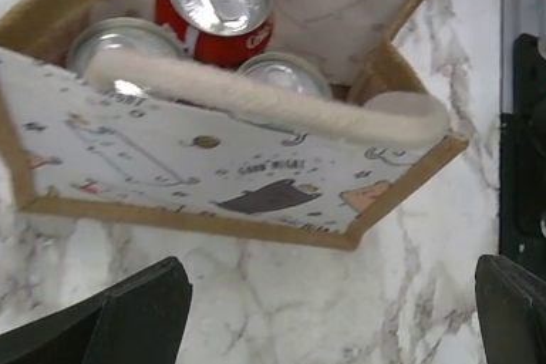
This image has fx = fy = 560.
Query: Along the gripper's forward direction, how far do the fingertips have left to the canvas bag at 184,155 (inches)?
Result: 4.1in.
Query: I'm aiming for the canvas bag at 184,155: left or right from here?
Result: Left.
